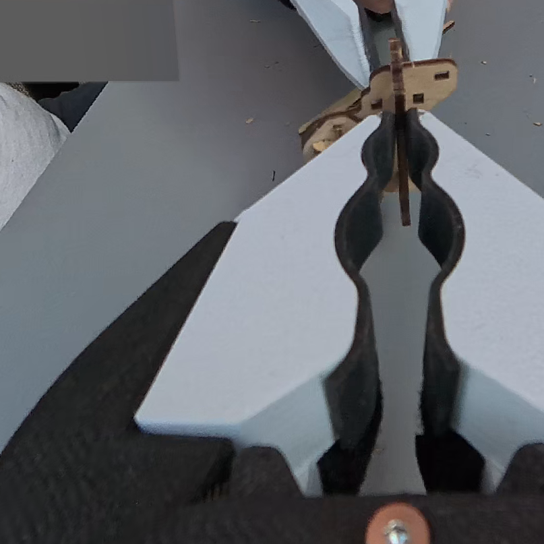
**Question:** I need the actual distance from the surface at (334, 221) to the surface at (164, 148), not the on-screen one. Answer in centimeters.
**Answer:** About 18.2 cm, straight-line.

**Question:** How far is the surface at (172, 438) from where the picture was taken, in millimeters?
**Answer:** The surface at (172, 438) sits about 73 mm away.

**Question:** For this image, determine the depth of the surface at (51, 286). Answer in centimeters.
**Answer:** The surface at (51, 286) sits about 23.8 cm away.

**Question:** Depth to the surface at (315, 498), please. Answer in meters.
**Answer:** The camera is 0.060 m from the surface at (315, 498).

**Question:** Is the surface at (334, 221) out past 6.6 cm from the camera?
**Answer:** Yes

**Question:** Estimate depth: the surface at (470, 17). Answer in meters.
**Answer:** The camera is 0.251 m from the surface at (470, 17).

